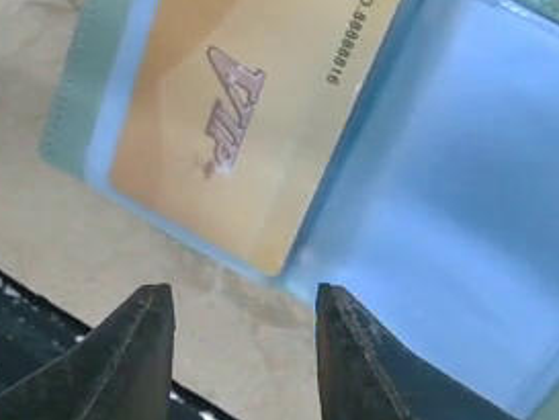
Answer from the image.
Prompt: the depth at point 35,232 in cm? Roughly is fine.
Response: ~27 centimeters.

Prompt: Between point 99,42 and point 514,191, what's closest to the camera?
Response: Point 514,191.

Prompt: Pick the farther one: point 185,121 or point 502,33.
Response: Point 185,121.

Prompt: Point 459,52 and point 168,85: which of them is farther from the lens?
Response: Point 168,85.

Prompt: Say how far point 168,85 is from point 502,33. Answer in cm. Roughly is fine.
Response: ~8 centimeters.

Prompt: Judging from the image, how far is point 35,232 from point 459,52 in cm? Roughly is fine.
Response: ~16 centimeters.

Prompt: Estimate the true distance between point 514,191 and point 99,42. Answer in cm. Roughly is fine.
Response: ~11 centimeters.

